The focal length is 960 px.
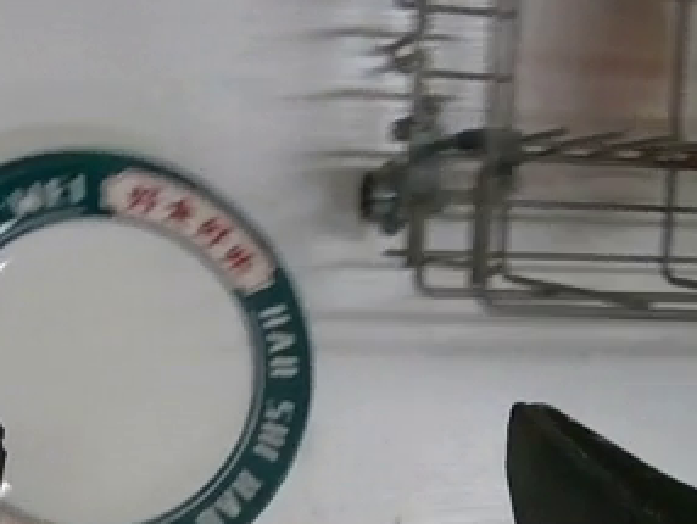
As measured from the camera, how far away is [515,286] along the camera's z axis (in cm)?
50.4

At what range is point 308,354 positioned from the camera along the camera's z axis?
1.494 feet

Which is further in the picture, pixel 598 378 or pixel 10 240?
pixel 598 378

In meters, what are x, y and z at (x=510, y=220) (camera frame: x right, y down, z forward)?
(0.082, -0.021, 0.499)

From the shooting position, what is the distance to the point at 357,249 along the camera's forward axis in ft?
1.570

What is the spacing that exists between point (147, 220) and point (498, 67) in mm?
192

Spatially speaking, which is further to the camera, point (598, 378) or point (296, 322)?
point (598, 378)

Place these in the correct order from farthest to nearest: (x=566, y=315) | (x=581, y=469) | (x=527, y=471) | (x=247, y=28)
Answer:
(x=566, y=315) > (x=247, y=28) > (x=527, y=471) > (x=581, y=469)

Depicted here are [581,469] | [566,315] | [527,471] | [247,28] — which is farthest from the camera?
[566,315]

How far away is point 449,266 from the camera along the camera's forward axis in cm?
49.2

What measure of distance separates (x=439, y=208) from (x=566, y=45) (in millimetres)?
108

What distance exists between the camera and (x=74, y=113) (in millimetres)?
436

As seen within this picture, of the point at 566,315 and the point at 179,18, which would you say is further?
the point at 566,315

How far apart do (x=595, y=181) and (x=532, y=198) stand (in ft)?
0.120

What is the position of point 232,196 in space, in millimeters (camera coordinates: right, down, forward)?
(-56, -31, 460)

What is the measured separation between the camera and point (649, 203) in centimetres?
52.1

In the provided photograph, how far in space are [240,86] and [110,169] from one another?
0.074m

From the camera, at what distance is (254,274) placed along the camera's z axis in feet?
1.484

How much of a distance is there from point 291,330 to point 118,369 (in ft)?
0.273

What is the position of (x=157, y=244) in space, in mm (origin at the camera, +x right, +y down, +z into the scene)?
(-89, -8, 441)

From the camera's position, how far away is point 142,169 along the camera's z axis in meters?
0.441

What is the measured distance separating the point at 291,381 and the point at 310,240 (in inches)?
2.78

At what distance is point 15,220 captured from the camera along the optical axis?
16.73 inches
